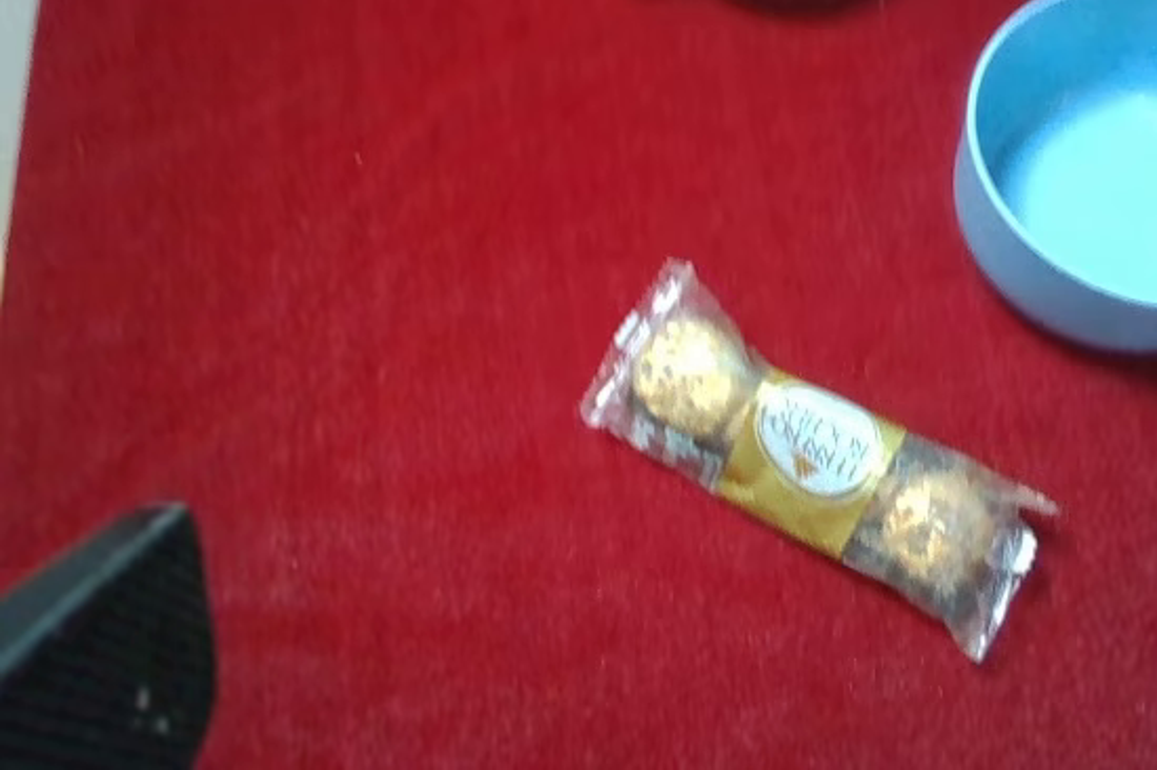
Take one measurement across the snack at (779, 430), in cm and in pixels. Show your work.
Physical size ~ 13.4 cm
Endpoints: (619, 332), (1021, 578)
Size in the image = sqrt((1021 - 619)**2 + (578 - 332)**2) = 471 px
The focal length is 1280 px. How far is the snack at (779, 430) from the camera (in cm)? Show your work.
Distance = focal length * physical size / size in the image = 1280 * 13.4 / 471 = 36.4 cm
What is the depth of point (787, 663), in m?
0.364
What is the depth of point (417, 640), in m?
0.370
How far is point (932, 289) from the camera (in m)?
0.414
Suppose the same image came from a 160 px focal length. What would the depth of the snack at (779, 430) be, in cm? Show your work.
Distance = focal length * physical size / size in the image = 160 * 13.4 / 471 = 4.6 cm
